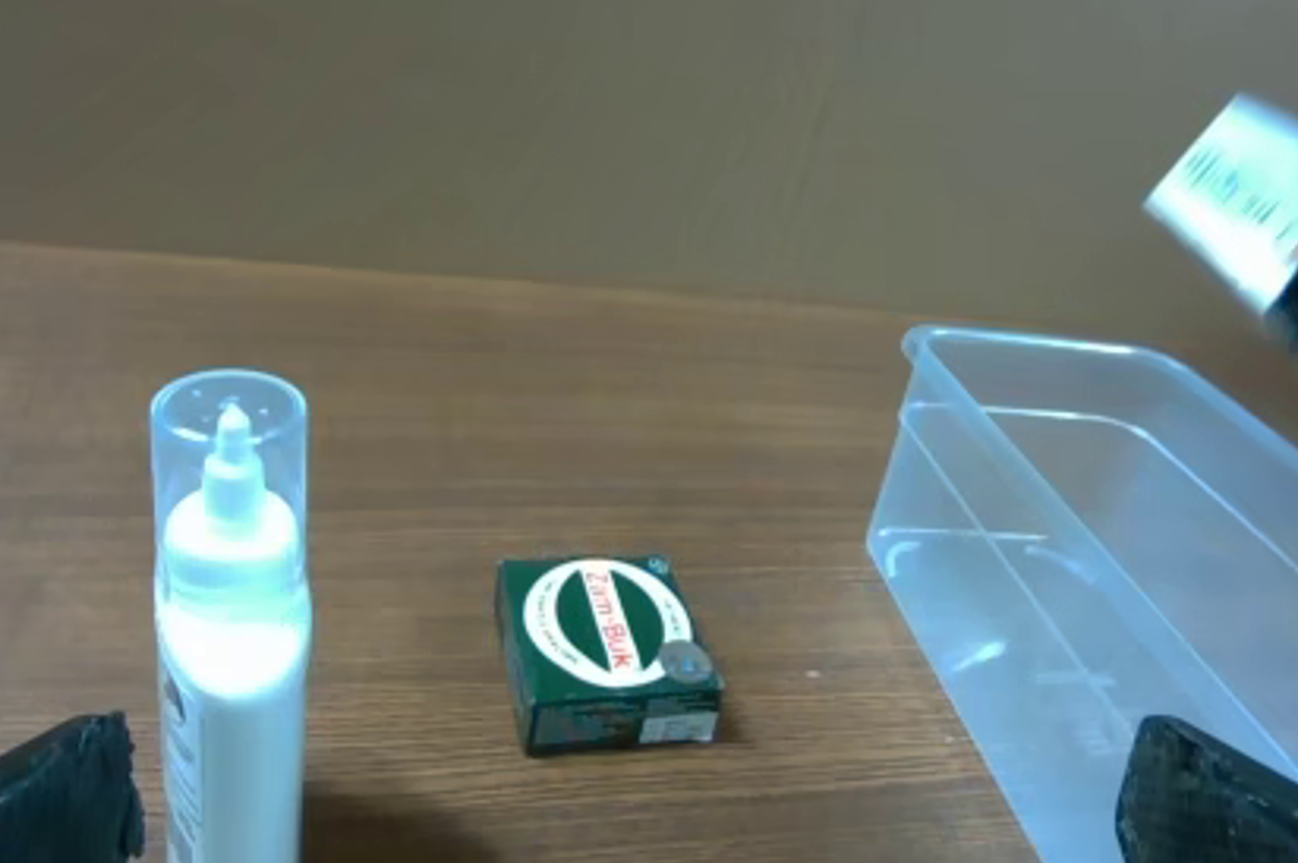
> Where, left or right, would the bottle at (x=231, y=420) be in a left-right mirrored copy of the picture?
Right
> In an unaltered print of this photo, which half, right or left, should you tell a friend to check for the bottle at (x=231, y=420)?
Left
